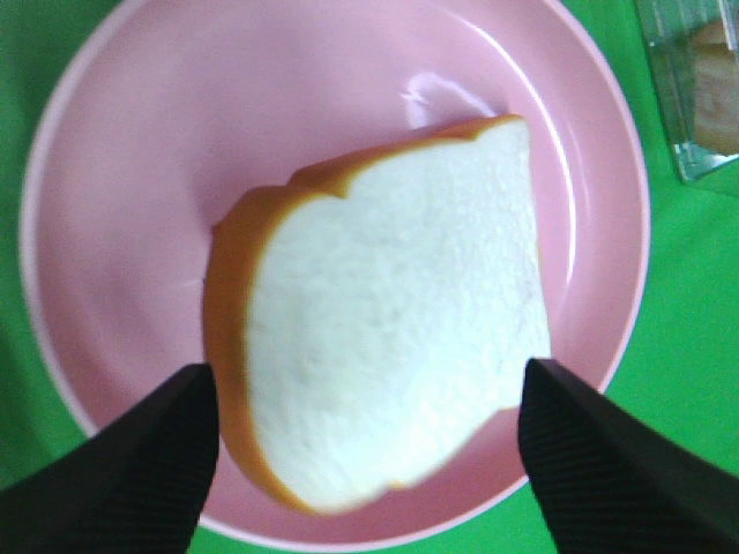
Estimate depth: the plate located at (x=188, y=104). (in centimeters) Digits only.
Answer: 18.1
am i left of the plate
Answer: no
